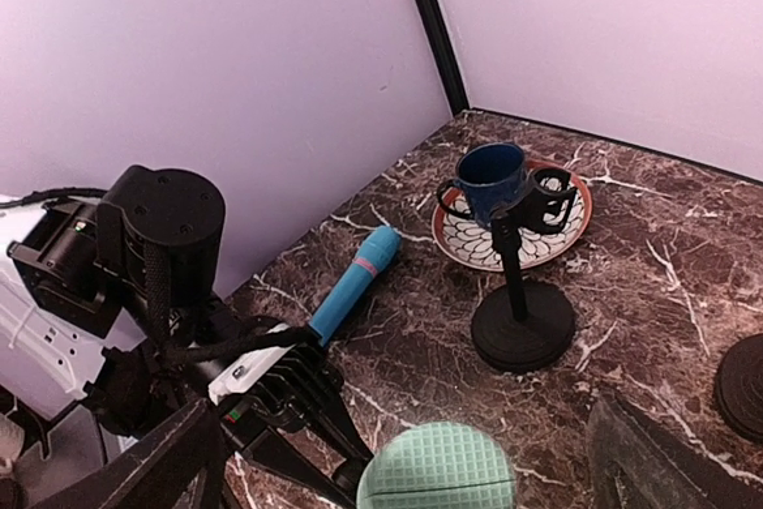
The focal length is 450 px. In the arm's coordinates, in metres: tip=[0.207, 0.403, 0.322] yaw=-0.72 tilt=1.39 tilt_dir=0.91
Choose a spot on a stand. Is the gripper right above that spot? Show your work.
Stand: pixel (523, 328)
Going straight down, the gripper lands: below the image
Gap right in the image ~ 0.035 m
Gap up in the image ~ 0.229 m
Image right, in the arm's axes = (cos(yaw), sin(yaw)) = (cos(-0.72), sin(-0.72)) = (0.752, -0.659)
Image up, in the arm's axes = (-sin(yaw), cos(yaw)) = (0.659, 0.752)
Move = gap right * image right + gap up * image up = 0.035 * (0.752, -0.659) + 0.229 * (0.659, 0.752) = (0.177, 0.149) m
Target = tip + move = (0.207, 0.403) + (0.177, 0.149) = (0.384, 0.552) m
Distance to move = sqrt(0.177**2 + 0.149**2) = 0.231 m
Lined up (within 0.02 m)? 0.231 >= 0.02, so no
